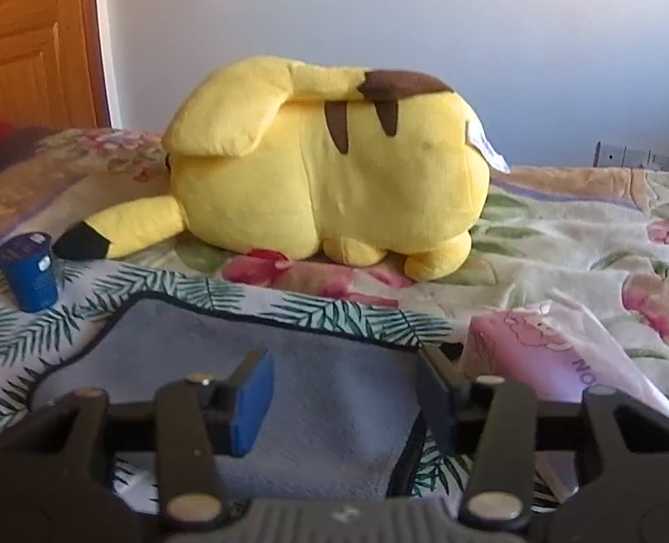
In the actual world, the point at <269, 529> is how far from the small blue cylinder @ <26, 268> in mm? Roughly is fine. Digits only.
Answer:
488
Need the camera-distance difference: the point at <95, 167> minus the small blue cylinder @ <26, 268>. (Unit: mm) Roughly is fine. Digits only.
Answer:
357
From the viewpoint of this shot, is the point at <269, 529> under 100 millimetres away? (yes/no)
Answer:
Yes
I want to know how far the point at <28, 3> is from the camera. (Unit: mm) Roughly is fine. Digits only.
Answer:
1265
Is the point at <89, 224> out past 230 millimetres from the camera? (yes/no)
Answer:
Yes
Tell me the distance from the viewpoint to the point at <489, 25>. (Unit: mm) Roughly is fine. Digits only.
Answer:
1294
